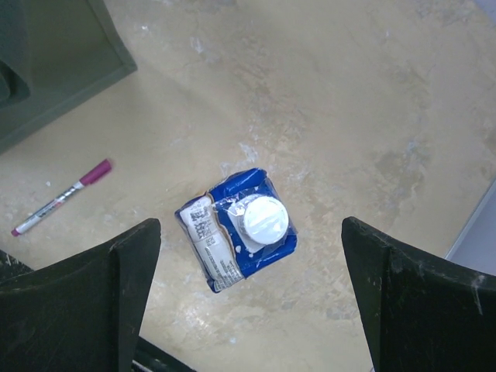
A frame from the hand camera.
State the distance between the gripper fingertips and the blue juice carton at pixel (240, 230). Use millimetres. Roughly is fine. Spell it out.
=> Thirty-six millimetres.
